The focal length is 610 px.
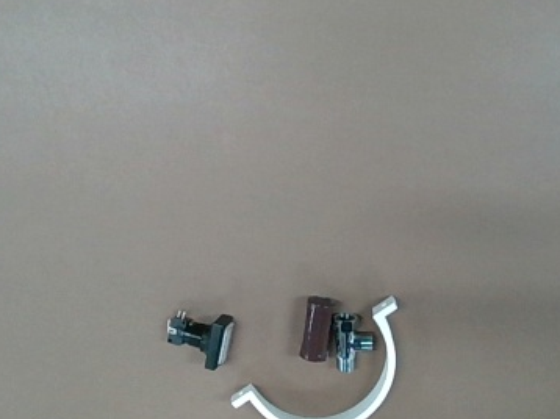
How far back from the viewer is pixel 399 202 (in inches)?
23.74

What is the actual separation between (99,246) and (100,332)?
0.093m

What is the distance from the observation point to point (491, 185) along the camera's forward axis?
0.598m

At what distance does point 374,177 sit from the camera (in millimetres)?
601

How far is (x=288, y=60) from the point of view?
1.929 ft

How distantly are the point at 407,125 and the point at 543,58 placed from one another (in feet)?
0.468

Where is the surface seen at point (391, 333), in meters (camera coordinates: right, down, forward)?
(0.116, 0.129, 0.622)

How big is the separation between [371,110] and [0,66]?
0.365m

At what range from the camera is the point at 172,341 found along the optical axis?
61.8 centimetres

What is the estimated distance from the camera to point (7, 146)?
2.001 feet

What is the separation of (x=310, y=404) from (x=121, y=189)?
29.8 cm

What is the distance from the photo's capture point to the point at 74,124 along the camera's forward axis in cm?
60.4

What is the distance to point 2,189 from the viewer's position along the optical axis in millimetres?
616

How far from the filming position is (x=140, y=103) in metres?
0.599

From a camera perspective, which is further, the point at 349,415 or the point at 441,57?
the point at 349,415

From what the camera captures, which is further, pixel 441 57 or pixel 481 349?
pixel 481 349

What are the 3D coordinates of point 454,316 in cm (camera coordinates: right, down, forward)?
(17.9, 11.0, 61.7)

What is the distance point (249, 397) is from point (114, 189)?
0.253 metres

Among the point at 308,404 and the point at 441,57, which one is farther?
the point at 308,404

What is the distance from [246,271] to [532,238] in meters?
0.290

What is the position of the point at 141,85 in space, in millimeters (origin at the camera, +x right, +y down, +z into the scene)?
(-135, -121, 597)
